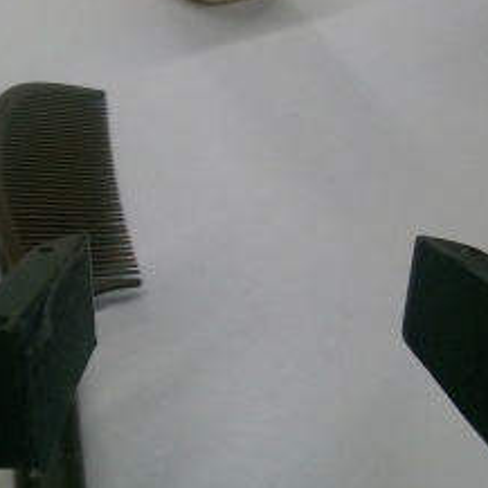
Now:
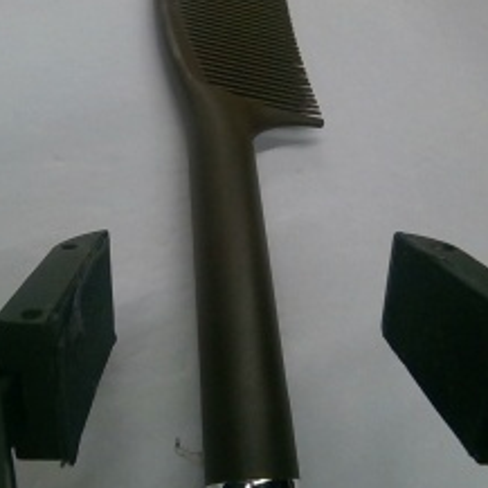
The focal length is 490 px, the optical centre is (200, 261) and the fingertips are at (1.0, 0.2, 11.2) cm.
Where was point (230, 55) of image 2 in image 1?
[48, 211]
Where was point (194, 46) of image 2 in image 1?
[9, 207]
